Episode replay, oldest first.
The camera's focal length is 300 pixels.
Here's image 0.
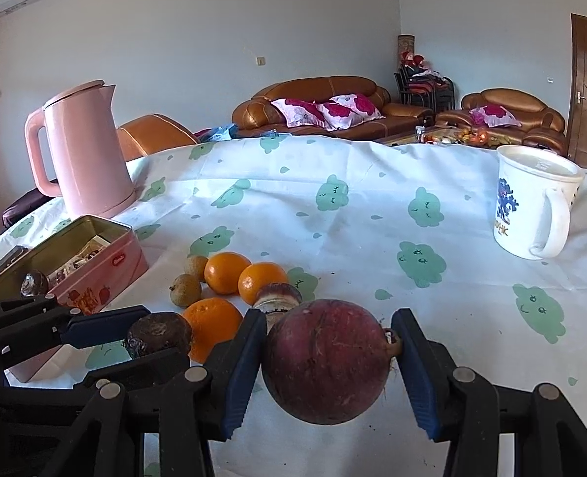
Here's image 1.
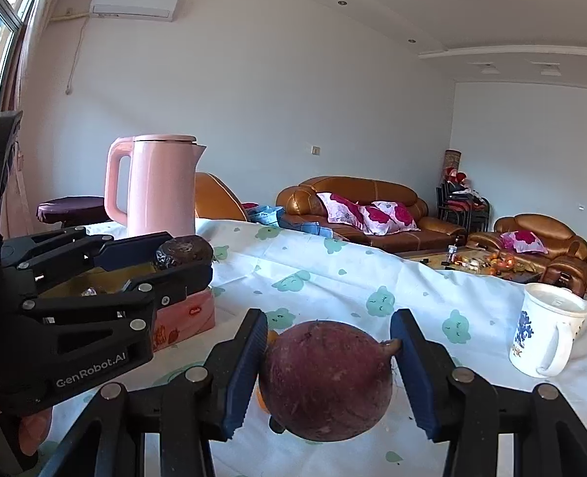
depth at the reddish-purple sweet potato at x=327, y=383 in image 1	9 centimetres
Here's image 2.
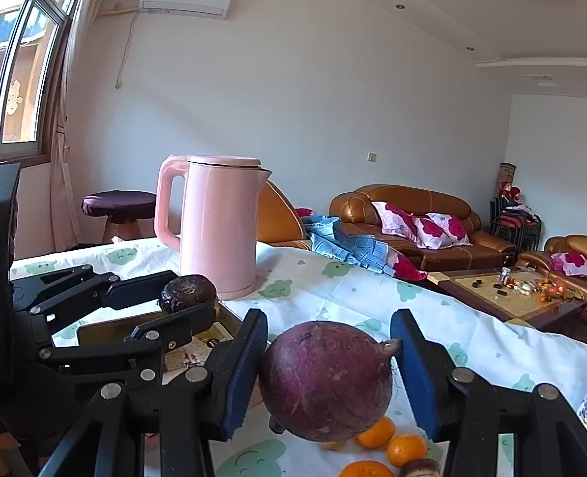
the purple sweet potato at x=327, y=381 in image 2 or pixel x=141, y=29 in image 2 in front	The purple sweet potato at x=327, y=381 in image 2
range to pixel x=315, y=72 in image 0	306 centimetres
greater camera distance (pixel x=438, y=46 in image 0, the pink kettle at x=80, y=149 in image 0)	Pixel x=438, y=46 in image 0
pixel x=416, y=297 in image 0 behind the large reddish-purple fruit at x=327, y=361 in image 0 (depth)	13 centimetres
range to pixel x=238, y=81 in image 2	231 centimetres
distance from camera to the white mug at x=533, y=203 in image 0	20 centimetres
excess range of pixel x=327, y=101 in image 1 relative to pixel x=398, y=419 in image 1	279 centimetres
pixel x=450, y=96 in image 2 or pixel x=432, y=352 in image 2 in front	Pixel x=432, y=352 in image 2
